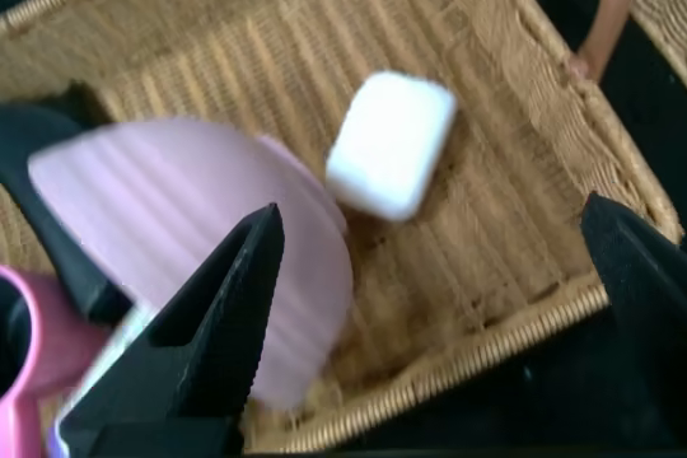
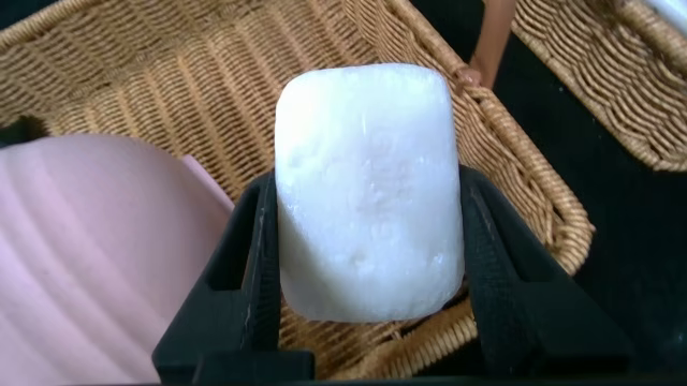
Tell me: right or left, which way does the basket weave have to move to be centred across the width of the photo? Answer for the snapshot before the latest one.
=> left
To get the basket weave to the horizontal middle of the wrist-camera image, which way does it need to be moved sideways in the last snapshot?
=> right
